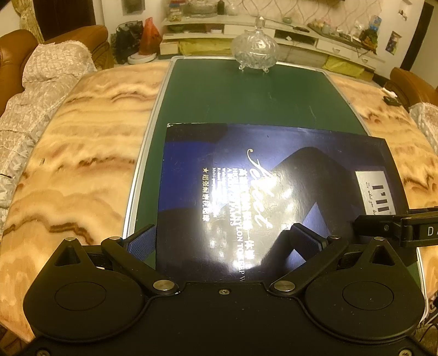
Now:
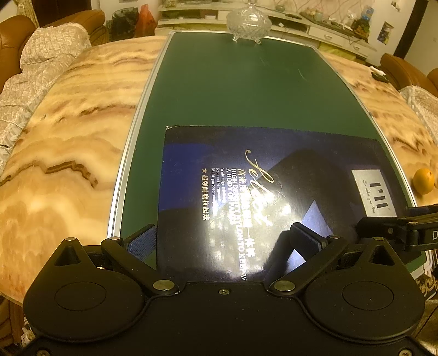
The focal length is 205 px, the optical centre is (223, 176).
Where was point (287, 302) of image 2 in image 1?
on the gripper
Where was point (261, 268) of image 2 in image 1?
out of view
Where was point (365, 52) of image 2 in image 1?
[373, 64]
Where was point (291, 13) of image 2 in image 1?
[299, 26]
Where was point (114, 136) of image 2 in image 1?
[114, 198]
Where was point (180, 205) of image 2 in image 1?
moved
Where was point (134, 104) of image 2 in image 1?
[133, 158]
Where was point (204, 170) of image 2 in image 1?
moved
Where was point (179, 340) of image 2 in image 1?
on the gripper
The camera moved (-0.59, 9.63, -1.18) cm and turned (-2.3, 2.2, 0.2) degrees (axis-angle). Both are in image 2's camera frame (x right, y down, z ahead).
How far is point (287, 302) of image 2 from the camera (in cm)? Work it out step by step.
Same point in image 1: it moves with the camera, so can't triangulate
Depth ≈ 5.1 cm
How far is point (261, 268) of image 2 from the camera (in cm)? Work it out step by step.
Same point in image 1: out of view, so can't triangulate
Depth ≈ 12.5 cm
